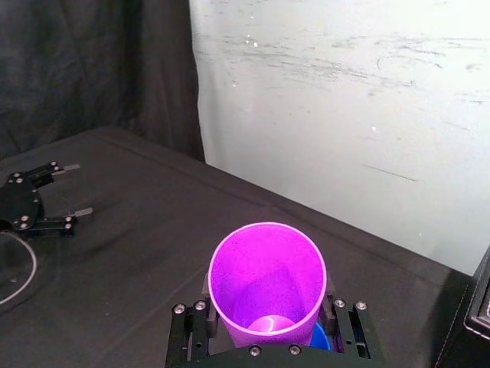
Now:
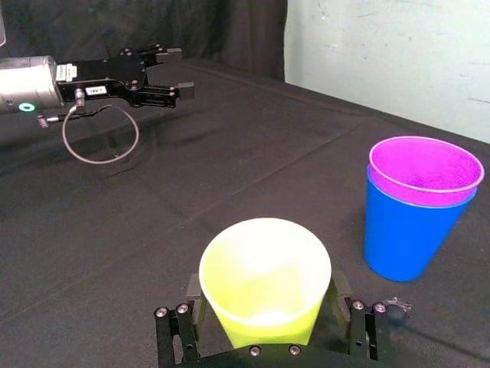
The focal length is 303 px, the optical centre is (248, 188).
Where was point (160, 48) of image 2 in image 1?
[56, 167]
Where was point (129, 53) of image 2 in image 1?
[19, 179]
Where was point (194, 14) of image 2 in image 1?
[105, 86]
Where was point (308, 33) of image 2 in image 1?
[222, 97]
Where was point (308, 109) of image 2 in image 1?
[219, 197]
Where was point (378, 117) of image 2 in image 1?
[281, 206]
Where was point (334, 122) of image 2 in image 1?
[242, 214]
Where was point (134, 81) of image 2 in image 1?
[24, 217]
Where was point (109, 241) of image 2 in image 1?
out of view
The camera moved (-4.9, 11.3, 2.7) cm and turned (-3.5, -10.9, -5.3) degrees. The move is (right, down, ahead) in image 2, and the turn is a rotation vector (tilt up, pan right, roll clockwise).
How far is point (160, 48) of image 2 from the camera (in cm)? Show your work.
Same point in image 1: (56, 167)
Lens distortion: small
Corrected for the turn = (56, 167) rotated by (3.5, 10.9, 5.3) degrees = (131, 137)
Disparity in y = 137 − 48 = 89 px
Pixels from centre = 137 − 188 = -51 px
Depth = (focal length × move down − pixels from centre × move ahead) / disparity = (303 × 11.3 − (-51) × 2.7) / 89 = (3423.9 − (-137.7)) / 89 = 3561.6 / 89 = 40.0 cm
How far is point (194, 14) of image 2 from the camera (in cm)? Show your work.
Same point in image 1: (105, 86)
Lens distortion: small
Corrected for the turn = (105, 86) rotated by (3.5, 10.9, 5.3) degrees = (178, 63)
Disparity in y = 63 − 14 = 49 px
Pixels from centre = 63 − 188 = -125 px
Depth = (focal length × move down − pixels from centre × move ahead) / disparity = (303 × 11.3 − (-125) × 2.7) / 49 = (3423.9 − (-337.5)) / 49 = 3761.4 / 49 = 76.8 cm
